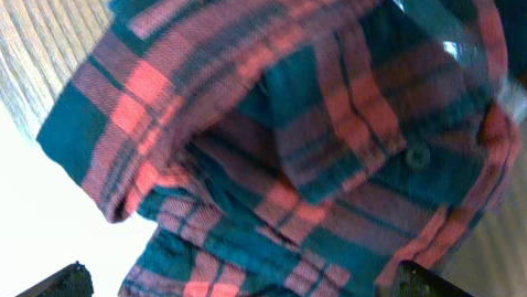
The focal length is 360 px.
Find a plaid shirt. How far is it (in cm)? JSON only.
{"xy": [269, 118], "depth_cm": 14.3}
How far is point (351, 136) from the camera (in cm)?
15.2
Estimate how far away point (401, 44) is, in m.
0.15
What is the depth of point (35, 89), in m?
0.18
